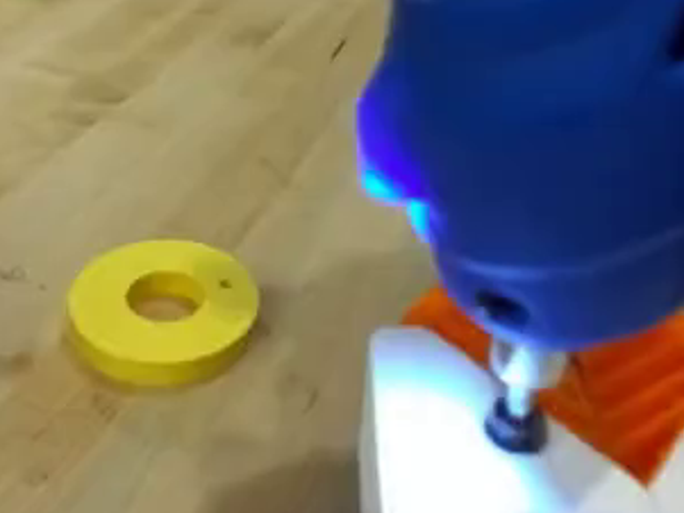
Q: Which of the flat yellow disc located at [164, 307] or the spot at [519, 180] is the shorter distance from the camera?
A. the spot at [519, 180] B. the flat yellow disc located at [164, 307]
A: A
